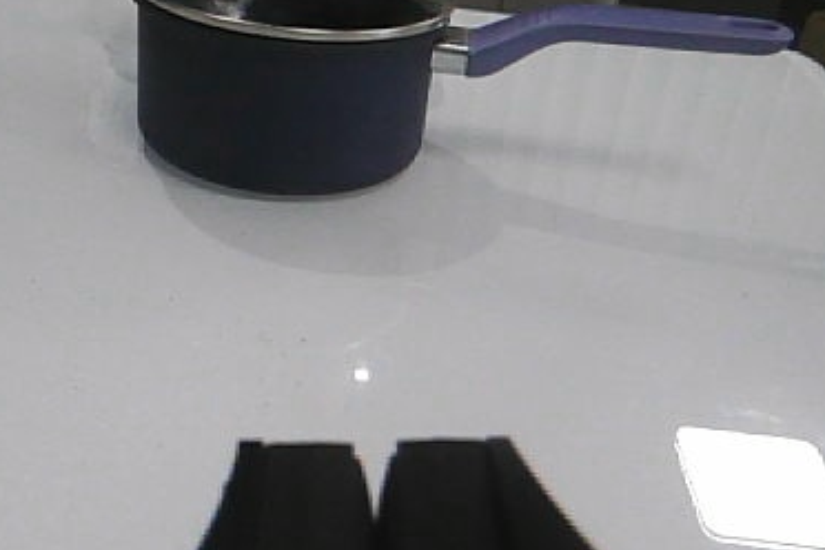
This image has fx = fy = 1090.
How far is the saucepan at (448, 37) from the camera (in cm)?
56.7
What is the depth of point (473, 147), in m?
0.682
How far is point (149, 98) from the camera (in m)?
0.589
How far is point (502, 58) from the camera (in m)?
0.597
